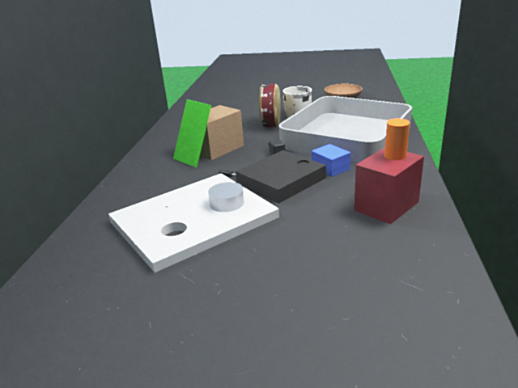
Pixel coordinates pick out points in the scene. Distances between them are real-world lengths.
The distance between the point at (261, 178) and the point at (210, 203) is 4 inches.
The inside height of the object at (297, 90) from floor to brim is 2 inches.
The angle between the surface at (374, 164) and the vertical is 90 deg.
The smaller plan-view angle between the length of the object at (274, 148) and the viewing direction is 17 deg.
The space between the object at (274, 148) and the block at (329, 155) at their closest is 3 inches.
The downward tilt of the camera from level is 28 deg.
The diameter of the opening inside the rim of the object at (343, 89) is 3 inches.
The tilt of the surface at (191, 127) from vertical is 27 deg.
